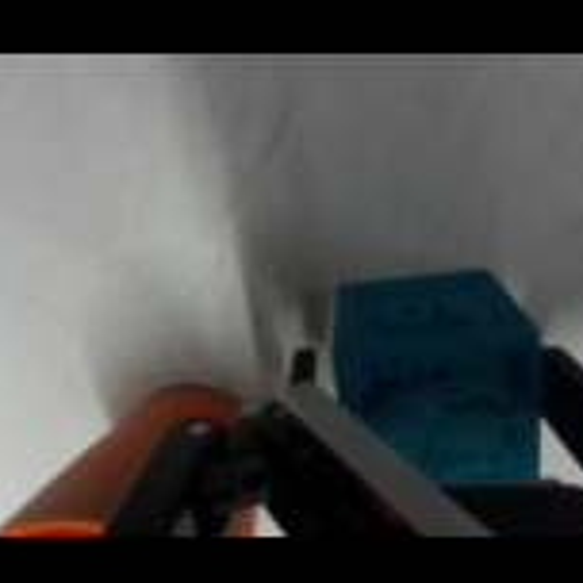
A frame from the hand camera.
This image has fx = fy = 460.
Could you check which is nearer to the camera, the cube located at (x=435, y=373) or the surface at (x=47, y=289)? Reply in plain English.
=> Measured from the camera, the closer of the cube located at (x=435, y=373) and the surface at (x=47, y=289) is the cube located at (x=435, y=373).
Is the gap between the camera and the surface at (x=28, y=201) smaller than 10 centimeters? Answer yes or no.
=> No.
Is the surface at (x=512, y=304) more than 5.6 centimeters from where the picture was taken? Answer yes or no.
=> Yes.
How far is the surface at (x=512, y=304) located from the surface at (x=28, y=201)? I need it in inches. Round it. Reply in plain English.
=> The direct distance between the surface at (x=512, y=304) and the surface at (x=28, y=201) works out to 6 inches.
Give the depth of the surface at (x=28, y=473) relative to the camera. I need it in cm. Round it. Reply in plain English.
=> The distance from the camera to the surface at (x=28, y=473) is 21 centimeters.
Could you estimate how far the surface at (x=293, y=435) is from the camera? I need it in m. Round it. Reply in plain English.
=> The surface at (x=293, y=435) lies at roughly 0.10 meters from the camera.
